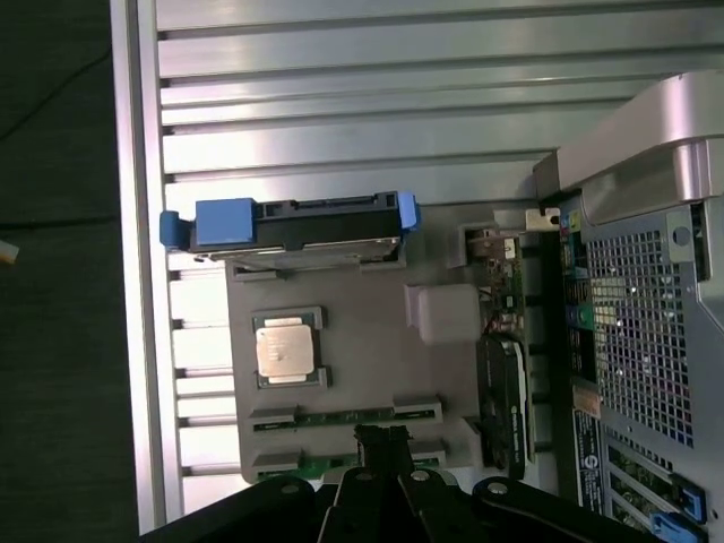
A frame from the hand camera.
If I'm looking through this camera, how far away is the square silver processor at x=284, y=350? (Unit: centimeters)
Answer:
34.0 cm.
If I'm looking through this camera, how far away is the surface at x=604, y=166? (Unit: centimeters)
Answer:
25.1 cm.
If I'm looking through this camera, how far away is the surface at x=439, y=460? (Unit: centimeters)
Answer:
33.1 cm.
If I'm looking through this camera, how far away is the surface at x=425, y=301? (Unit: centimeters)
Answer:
21.8 cm.
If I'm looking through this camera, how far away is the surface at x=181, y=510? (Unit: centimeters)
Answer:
35.9 cm.
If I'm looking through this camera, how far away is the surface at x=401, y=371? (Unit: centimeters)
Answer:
35.3 cm.
